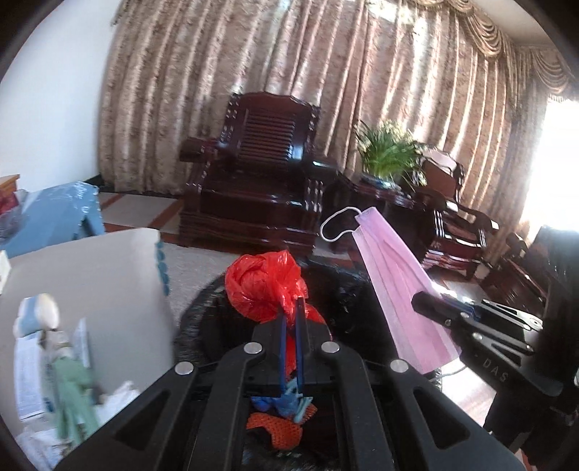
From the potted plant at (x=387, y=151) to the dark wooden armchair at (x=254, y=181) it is 868 mm.
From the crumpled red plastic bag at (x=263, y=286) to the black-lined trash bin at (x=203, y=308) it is 157 mm.
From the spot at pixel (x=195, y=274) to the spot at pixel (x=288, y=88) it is 1491 mm.
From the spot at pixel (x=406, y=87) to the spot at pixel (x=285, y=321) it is 2256 mm.
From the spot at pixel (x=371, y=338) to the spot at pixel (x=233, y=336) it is 230 mm.
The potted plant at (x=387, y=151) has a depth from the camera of 1193 mm.
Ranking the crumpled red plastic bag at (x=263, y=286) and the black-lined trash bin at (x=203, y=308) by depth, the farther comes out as the black-lined trash bin.
